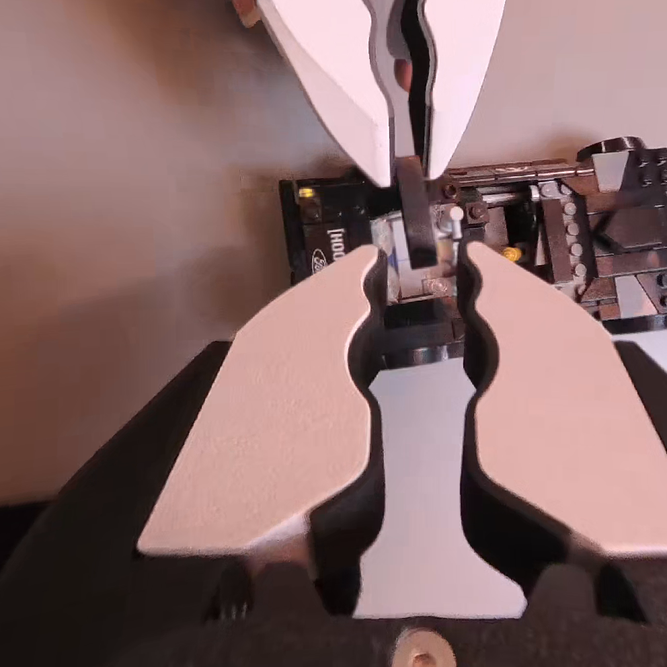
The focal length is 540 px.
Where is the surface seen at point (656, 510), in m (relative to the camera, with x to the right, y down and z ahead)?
(0.040, 0.022, 0.063)

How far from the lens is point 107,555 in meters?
0.070

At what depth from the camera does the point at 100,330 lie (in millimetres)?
221

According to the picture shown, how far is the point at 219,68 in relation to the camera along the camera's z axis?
8.74 inches

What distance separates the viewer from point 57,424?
22.0 centimetres

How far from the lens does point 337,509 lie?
72 mm

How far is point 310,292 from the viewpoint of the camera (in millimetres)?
111

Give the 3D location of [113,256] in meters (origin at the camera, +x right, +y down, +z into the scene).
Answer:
(-0.080, -0.031, 0.221)

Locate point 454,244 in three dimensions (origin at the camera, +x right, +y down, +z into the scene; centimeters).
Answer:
(4.4, -3.2, 18.5)

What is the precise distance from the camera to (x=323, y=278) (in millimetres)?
114

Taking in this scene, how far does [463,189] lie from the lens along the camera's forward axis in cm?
19.3

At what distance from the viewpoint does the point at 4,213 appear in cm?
22.3
